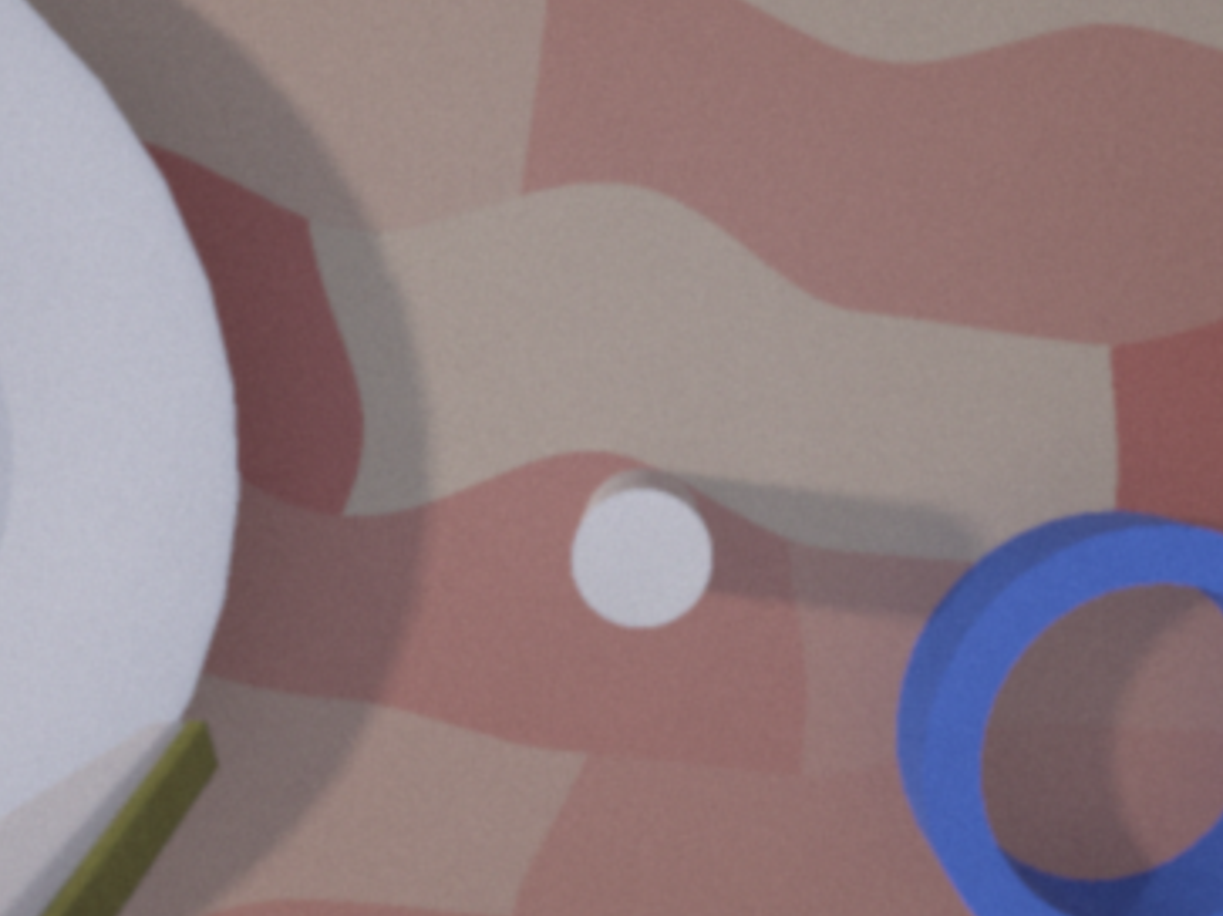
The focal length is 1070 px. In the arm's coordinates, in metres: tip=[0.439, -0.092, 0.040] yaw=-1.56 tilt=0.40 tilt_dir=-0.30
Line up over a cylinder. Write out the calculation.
Cylinder: pixel (641, 550)
Going straight down, the gripper lands at: (694, 561)
Error right in the picture ≈ -0.009 m
Error up in the picture ≈ 0.002 m
Picture right, in the arm's axes = (cos(yaw), sin(yaw)) = (cos(-1.56), sin(-1.56)) = (0.011, -1.000)
Picture up, in the arm's axes = (-sin(yaw), cos(yaw)) = (1.000, 0.011)
Move = error right × picture right + error up × picture up = -0.009 × (0.011, -1.000) + 0.002 × (1.000, 0.011) = (0.002, 0.009) m
Goal = tip + move = (0.439, -0.092) + (0.002, 0.009) = (0.441, -0.083) m
Distance to move = √(0.002² + 0.009²) = 0.009 m
Lined up to begin with (within 0.02 m)? 0.009 < 0.02, so yes
